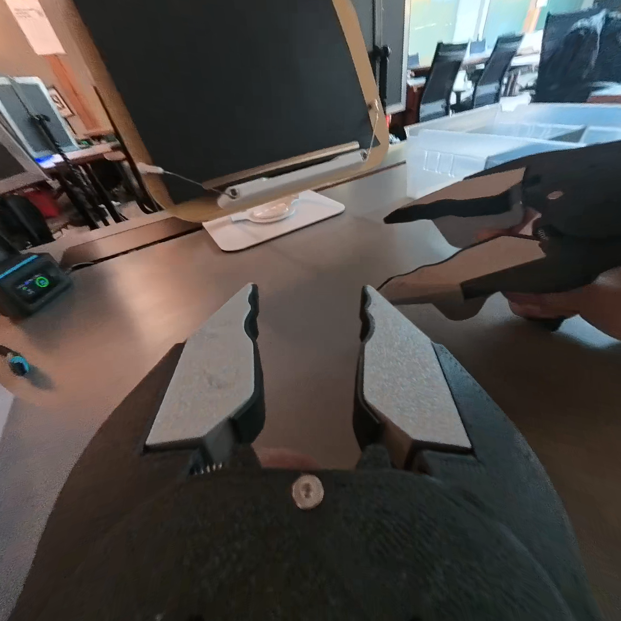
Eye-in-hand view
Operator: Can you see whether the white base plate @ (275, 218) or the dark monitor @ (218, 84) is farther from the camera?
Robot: The white base plate
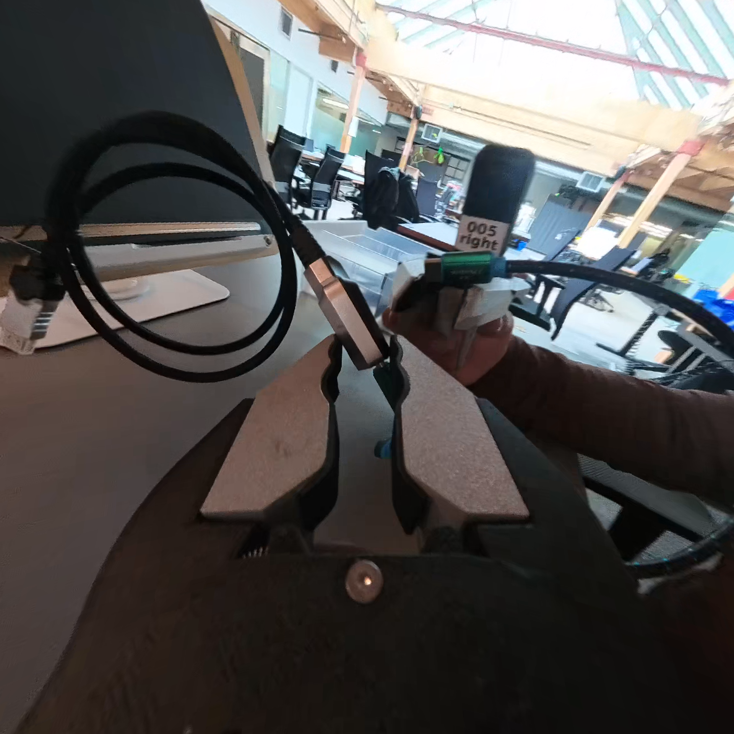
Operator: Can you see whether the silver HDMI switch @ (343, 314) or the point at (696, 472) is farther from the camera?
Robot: The point at (696, 472)
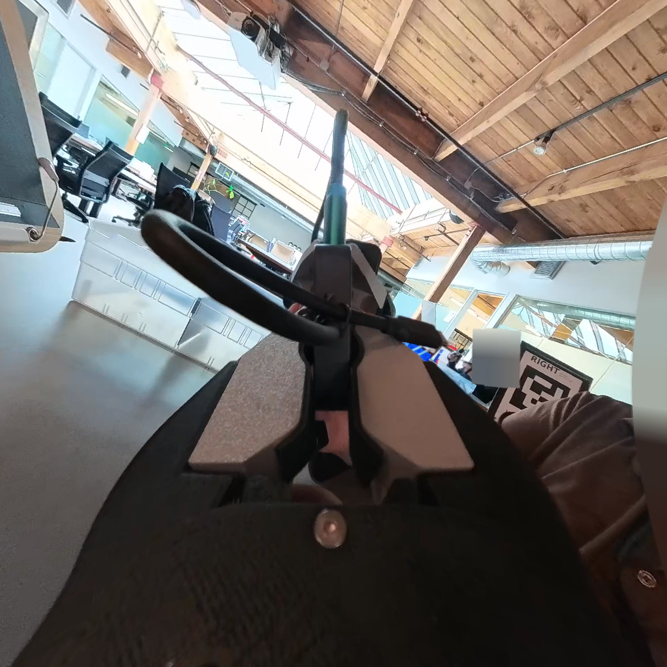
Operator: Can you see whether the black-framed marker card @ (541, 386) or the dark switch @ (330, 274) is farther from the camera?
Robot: The black-framed marker card
